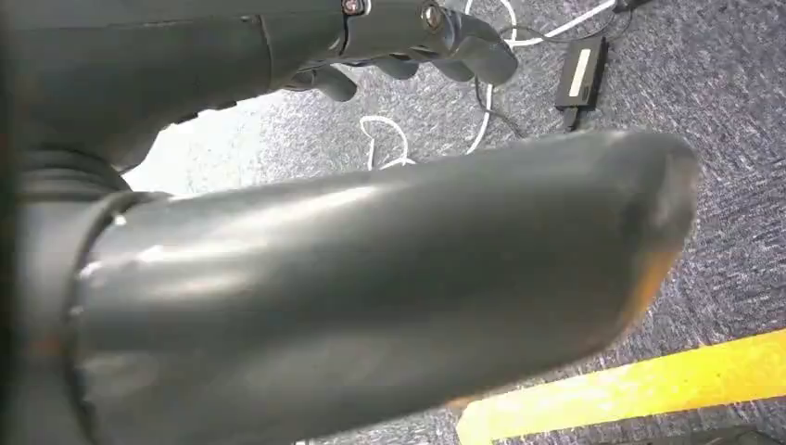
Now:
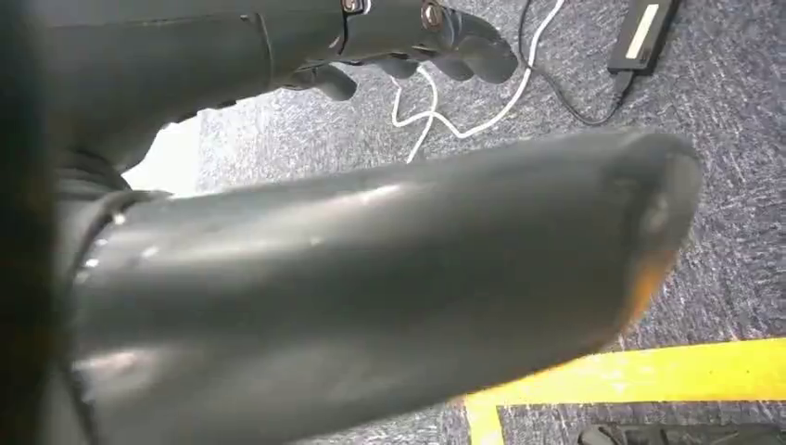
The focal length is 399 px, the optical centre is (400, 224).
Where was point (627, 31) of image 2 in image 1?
[567, 73]
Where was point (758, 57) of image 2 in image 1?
[680, 88]
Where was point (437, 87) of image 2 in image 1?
[406, 136]
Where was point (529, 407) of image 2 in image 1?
[524, 438]
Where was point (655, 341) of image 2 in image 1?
[632, 356]
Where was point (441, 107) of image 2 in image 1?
[412, 153]
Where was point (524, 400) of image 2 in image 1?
[518, 432]
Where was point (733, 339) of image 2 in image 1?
[701, 345]
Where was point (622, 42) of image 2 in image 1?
[564, 82]
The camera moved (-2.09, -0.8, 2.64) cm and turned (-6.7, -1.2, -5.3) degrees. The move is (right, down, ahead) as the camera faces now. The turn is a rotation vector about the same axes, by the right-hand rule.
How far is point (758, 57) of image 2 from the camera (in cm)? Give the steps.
Same point in image 1: (680, 88)
Lens distortion: small
Without the rotation = (680, 88) rotated by (6.7, 1.2, 5.3) degrees = (720, 60)
Disparity in x = 720 - 758 = -38 px
Pixels from centre = 720 - 400 = 320 px
Depth = (focal length * move right - pixels from centre * move ahead) / disparity = (399 * (-2.09) - 320 * 2.64) / (-38) = (-833.91 - 844.8) / (-38) = -1678.71 / (-38) = 44.2 cm
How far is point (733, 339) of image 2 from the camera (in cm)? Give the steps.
Same point in image 1: (701, 345)
Lens distortion: small
Without the rotation = (701, 345) rotated by (6.7, 1.2, 5.3) degrees = (694, 324)
Disparity in x = 694 - 733 = -39 px
Pixels from centre = 694 - 400 = 294 px
Depth = (focal length * move right - pixels from centre * move ahead) / disparity = (399 * (-2.09) - 294 * 2.64) / (-39) = (-833.91 - 776.16) / (-39) = -1610.07 / (-39) = 41.3 cm
